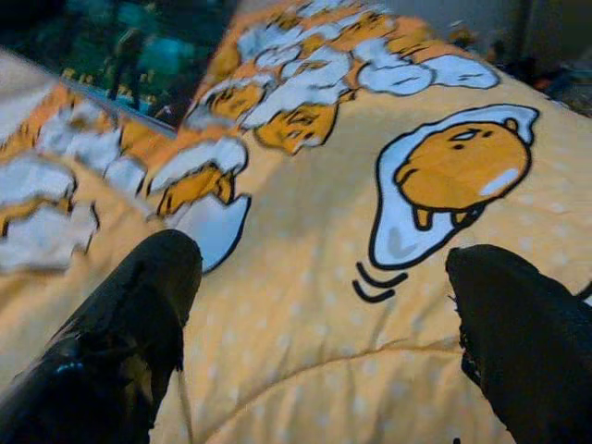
**For this image, determine the depth of point (x=312, y=17). Reply in plain English.**
The estimated depth of point (x=312, y=17) from the camera is 913 mm.

**need distance point (x=295, y=119) to point (x=85, y=249)
Reply in plain English.**
The real-world distance between point (x=295, y=119) and point (x=85, y=249) is approximately 301 mm.

**depth check: point (x=388, y=32) vs point (x=295, y=119), which is farther
Reply in plain English.**
Given point (x=388, y=32) and point (x=295, y=119), the farther one from the lens is point (x=388, y=32).

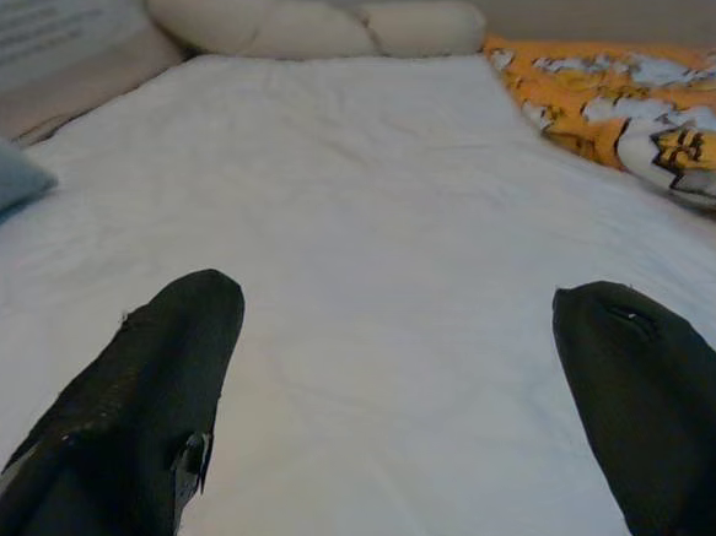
**For this image, determine the depth of point (x=4, y=200). Reply in plain English.**
The estimated depth of point (x=4, y=200) from the camera is 504 mm.

**need distance point (x=292, y=152) to point (x=509, y=331)
Reply in plain English.**
The real-world distance between point (x=292, y=152) and point (x=509, y=331) is approximately 408 mm.

**depth check: point (x=555, y=260) vs point (x=509, y=331), which is farther
Reply in plain English.**
Given point (x=555, y=260) and point (x=509, y=331), the farther one from the lens is point (x=555, y=260).

